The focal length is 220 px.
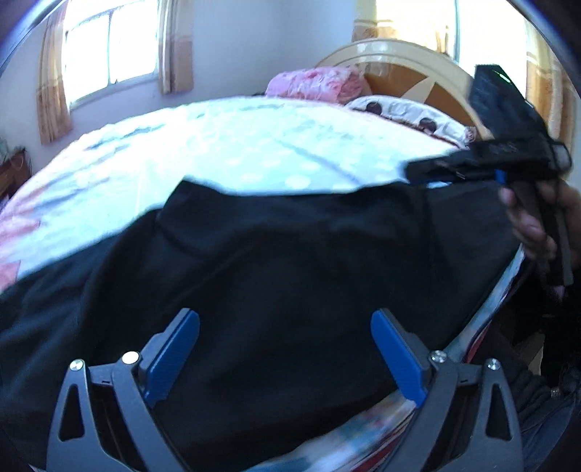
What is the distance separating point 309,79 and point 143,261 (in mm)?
1377

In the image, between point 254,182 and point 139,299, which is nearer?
point 139,299

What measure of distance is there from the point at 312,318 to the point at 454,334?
12.9cm

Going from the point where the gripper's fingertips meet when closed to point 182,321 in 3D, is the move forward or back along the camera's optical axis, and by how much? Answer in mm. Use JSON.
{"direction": "back", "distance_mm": 36}

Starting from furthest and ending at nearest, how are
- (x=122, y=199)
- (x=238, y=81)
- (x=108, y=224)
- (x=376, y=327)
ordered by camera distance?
(x=238, y=81)
(x=122, y=199)
(x=108, y=224)
(x=376, y=327)

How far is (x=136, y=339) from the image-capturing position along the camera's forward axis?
0.11 metres

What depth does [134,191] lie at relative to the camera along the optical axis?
0.844ft

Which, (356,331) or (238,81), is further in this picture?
(238,81)

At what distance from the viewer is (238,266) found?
15.5cm

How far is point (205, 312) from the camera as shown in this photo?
5.23 inches

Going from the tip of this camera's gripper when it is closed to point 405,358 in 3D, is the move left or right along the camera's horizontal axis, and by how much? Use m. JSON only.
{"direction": "right", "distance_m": 0.047}

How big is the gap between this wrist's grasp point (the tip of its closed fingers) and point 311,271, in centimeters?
4.2

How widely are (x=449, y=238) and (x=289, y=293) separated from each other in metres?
0.20

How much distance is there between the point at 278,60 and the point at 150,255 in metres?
2.58

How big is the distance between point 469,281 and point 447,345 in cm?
8.0

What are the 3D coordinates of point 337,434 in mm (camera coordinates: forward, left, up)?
(99, -34, -116)

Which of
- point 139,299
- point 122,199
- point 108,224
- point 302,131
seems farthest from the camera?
point 302,131

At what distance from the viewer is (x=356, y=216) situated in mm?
200

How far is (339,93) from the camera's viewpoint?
3.296 feet

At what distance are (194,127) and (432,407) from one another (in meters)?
0.67

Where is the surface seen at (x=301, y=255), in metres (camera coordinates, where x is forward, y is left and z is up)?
(0.168, -0.014, -0.005)

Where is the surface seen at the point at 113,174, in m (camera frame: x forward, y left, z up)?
(0.304, 0.312, 0.135)

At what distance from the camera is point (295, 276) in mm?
157

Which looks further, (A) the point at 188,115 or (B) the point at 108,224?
(A) the point at 188,115

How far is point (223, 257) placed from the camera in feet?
0.51

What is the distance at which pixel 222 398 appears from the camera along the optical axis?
0.329 feet

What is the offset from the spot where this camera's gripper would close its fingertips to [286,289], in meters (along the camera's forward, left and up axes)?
(0.019, -0.002, 0.007)
